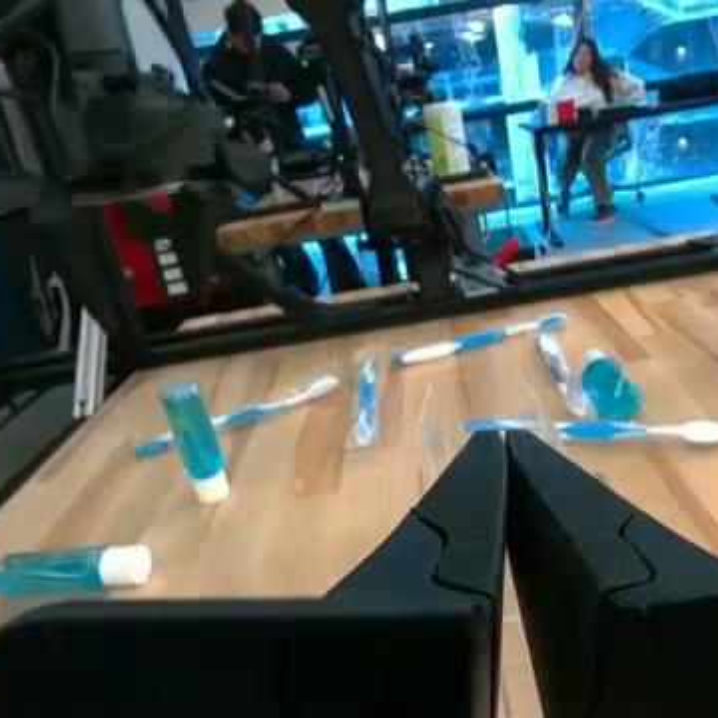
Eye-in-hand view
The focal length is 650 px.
Question: how far ahead of the gripper tips is the white cap at 124,569 along its axis
(in millimeters) Answer in JSON.
Answer: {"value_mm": 214}

Question: How far must I translate sideways so my jaws align with the white cap at 124,569 (millimeters)? Answer in JSON. Use signs: + is right.
Answer: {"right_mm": -203}

Question: camera view, up or down, to get the fingers pointed at the white cap at 124,569
Answer in JSON.
Answer: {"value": "down"}

